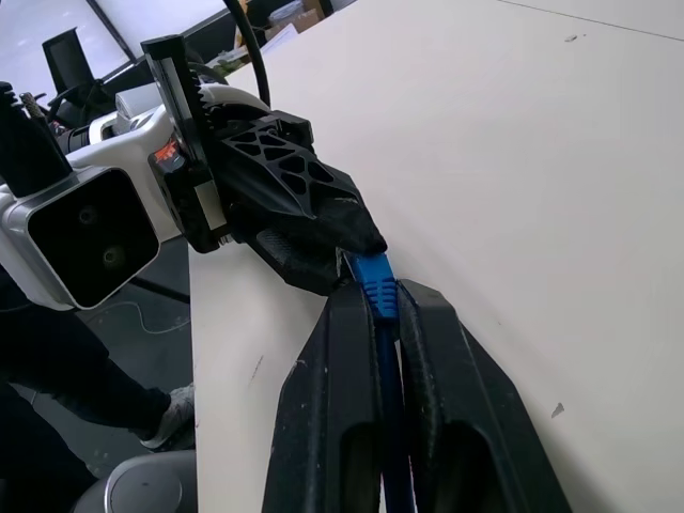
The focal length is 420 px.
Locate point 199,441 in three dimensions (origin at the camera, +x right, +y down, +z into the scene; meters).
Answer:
(-0.075, 0.102, 0.230)

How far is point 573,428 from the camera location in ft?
0.512

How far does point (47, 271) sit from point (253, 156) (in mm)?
76

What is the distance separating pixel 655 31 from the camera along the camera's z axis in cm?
28.5

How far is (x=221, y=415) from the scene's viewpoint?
23.3 centimetres

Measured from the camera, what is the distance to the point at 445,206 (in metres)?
0.256

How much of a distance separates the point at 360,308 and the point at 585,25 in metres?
0.368

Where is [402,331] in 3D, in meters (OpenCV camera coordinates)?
(0.012, 0.014, 0.079)

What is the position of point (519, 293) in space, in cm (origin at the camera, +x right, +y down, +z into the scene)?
(8.7, 1.7, 20.0)

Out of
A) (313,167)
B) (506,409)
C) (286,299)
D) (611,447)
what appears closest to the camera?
(506,409)

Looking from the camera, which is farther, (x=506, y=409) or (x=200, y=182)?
(x=200, y=182)

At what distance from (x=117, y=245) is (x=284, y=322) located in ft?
0.408

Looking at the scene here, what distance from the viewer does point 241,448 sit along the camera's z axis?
21.4 cm

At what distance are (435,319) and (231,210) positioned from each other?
10.2 cm

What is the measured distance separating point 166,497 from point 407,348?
0.268 meters

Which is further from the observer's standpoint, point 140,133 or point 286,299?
point 286,299

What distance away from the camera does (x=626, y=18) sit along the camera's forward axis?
30.9cm

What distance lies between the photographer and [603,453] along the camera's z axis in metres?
0.147

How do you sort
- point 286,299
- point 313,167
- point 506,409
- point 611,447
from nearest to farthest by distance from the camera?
point 506,409 < point 313,167 < point 611,447 < point 286,299

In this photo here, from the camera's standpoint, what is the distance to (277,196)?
0.393 feet

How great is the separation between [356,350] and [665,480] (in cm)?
13.7

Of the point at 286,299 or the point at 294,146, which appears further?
the point at 286,299

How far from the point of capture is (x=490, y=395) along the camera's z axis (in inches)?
2.46
